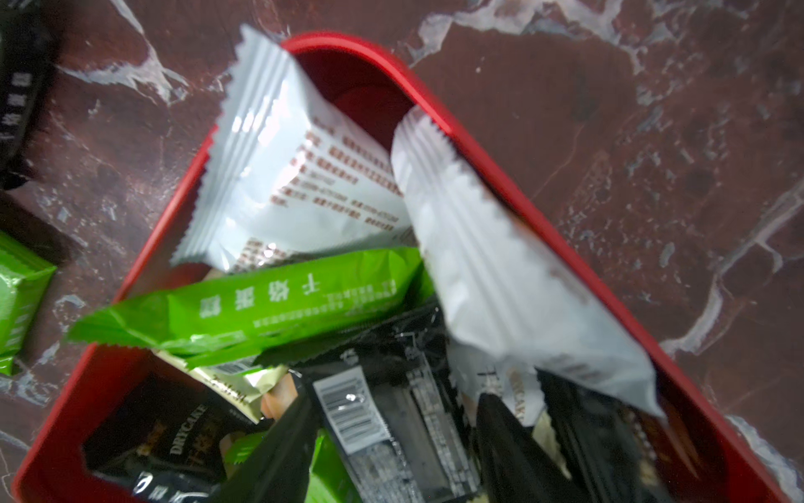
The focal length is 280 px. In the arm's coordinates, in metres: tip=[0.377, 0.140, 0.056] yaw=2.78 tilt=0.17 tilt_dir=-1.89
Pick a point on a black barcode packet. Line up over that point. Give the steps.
Black barcode packet: pixel (361, 413)
Where the gripper would land: (396, 408)
Offset right in the picture ≈ -0.011 m
Offset up in the picture ≈ 0.011 m
Picture right, in the arm's axes = (cos(yaw), sin(yaw)) = (cos(2.78), sin(2.78)) = (-0.935, 0.354)
Picture up, in the arm's axes = (-sin(yaw), cos(yaw)) = (-0.354, -0.935)
Move = offset right × picture right + offset up × picture up = -0.011 × (-0.935, 0.354) + 0.011 × (-0.354, -0.935) = (0.006, -0.014) m
Goal = tip + move = (0.377, 0.140) + (0.006, -0.014) = (0.383, 0.126) m
Length of the move = √(0.006² + (-0.014)²) = 0.015 m
Lined up before the move (within 0.02 m)? 0.015 < 0.02, so yes
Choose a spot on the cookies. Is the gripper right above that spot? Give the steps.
Cookies: pixel (300, 300)
Where the gripper would land: (396, 408)
Offset right in the picture ≈ -0.025 m
Offset up in the picture ≈ 0.043 m
Picture right, in the arm's axes = (cos(yaw), sin(yaw)) = (cos(2.78), sin(2.78)) = (-0.935, 0.354)
Picture up, in the arm's axes = (-sin(yaw), cos(yaw)) = (-0.354, -0.935)
Move = offset right × picture right + offset up × picture up = -0.025 × (-0.935, 0.354) + 0.043 × (-0.354, -0.935) = (0.008, -0.049) m
Goal = tip + move = (0.377, 0.140) + (0.008, -0.049) = (0.385, 0.091) m
Length of the move = √(0.008² + (-0.049)²) = 0.050 m
Lined up (within 0.02 m)? 0.050 ≥ 0.02, so no
